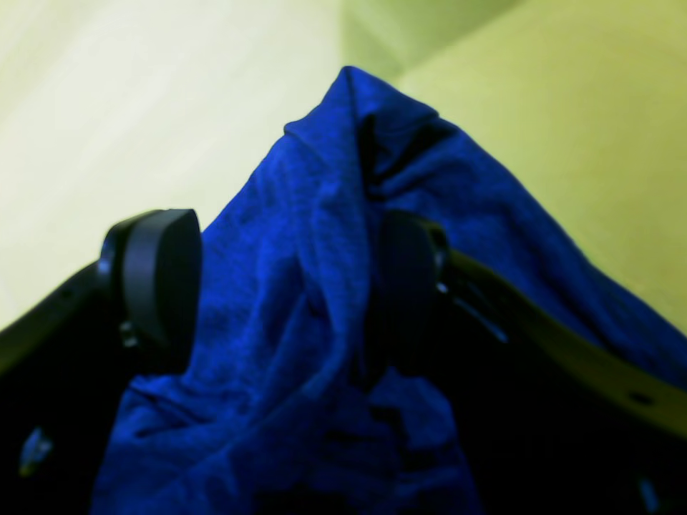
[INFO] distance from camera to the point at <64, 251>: 18 cm
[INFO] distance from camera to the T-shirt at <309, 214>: 12 cm
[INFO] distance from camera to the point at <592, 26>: 14 cm
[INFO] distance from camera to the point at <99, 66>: 19 cm
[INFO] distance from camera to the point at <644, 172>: 13 cm
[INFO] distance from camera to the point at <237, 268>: 14 cm
